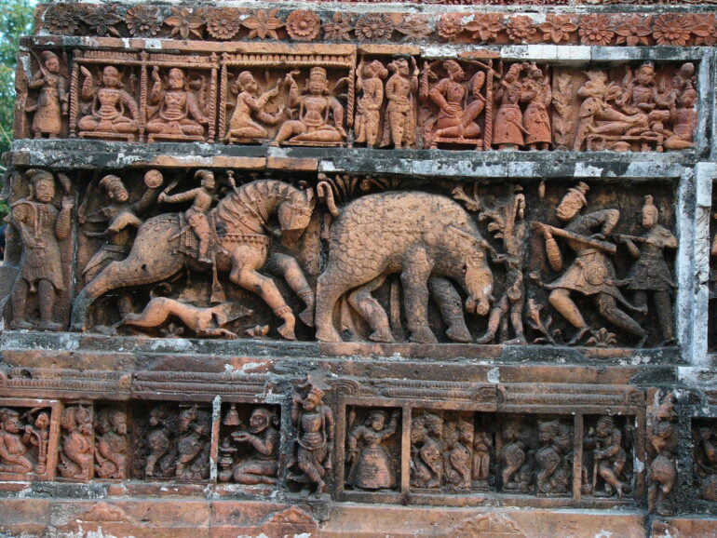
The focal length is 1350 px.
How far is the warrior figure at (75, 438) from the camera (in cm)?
280.8
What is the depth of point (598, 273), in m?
2.771
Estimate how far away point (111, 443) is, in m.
2.780
